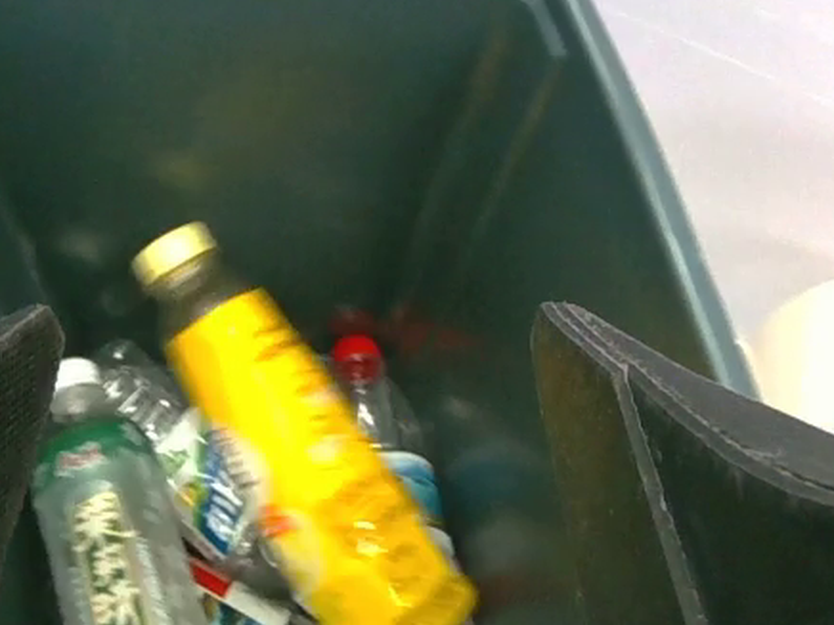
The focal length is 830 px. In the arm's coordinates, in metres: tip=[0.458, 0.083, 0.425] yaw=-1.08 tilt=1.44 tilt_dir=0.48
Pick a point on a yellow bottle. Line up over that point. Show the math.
Yellow bottle: at (375, 580)
Spot straight below the gripper: (263, 581)
Gap right in the picture ≈ 0.043 m
Gap up in the picture ≈ -0.011 m
Picture right, in the arm's axes = (cos(yaw), sin(yaw)) = (cos(-1.08), sin(-1.08)) = (0.471, -0.882)
Picture up, in the arm's axes = (-sin(yaw), cos(yaw)) = (0.882, 0.471)
Move = gap right · picture right + gap up · picture up = 0.043 · (0.471, -0.882) + (-0.011) · (0.882, 0.471) = (0.011, -0.043) m
New position = tip + move = (0.458, 0.083) + (0.011, -0.043) = (0.469, 0.040) m
Length of the move = √(0.011² + (-0.043)²) = 0.044 m
Already lined up (within 0.02 m)? 0.044 ≥ 0.02, so no
